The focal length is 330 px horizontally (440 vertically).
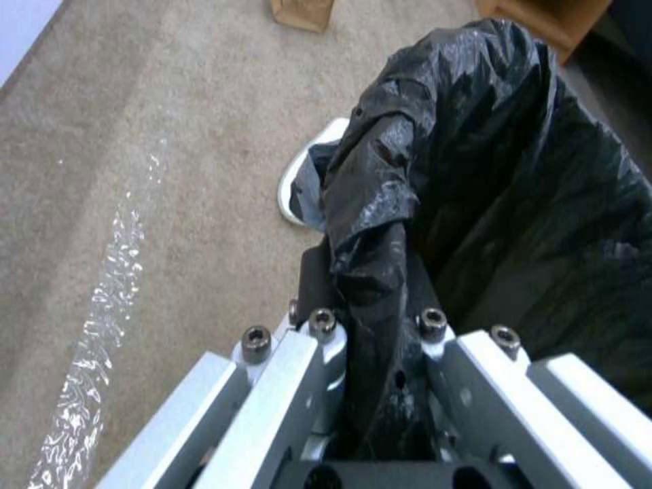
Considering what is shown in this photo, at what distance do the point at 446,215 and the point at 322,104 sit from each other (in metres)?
0.580

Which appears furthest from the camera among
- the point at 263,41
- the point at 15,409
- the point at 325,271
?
the point at 263,41

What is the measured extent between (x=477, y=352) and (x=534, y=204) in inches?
5.28

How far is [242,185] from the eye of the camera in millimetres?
560

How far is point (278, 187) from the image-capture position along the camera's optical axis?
577 millimetres

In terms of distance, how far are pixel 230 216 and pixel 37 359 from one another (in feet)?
0.876

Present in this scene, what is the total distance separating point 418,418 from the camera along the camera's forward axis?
95 mm

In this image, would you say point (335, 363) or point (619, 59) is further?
point (619, 59)

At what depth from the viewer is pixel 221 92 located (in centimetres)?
62.9

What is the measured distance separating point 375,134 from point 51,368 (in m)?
0.429

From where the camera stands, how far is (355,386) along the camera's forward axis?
0.331 ft

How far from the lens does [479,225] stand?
195 millimetres

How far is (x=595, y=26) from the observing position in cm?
132.4

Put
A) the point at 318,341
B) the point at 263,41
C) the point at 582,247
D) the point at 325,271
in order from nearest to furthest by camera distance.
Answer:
the point at 318,341 → the point at 325,271 → the point at 582,247 → the point at 263,41

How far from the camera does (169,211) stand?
493mm

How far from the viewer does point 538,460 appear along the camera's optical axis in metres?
0.063

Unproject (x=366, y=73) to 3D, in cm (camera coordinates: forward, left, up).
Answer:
(83.4, -10.1, 32.1)

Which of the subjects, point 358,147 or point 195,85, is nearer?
point 358,147

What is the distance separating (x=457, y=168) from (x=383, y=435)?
4.46 inches

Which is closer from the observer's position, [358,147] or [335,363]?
[335,363]

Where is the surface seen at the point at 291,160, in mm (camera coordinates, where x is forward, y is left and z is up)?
(622, 64, 117)

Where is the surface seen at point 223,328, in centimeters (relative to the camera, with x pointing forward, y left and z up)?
(45.3, 13.9, -8.6)

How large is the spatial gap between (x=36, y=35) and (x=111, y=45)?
0.101m
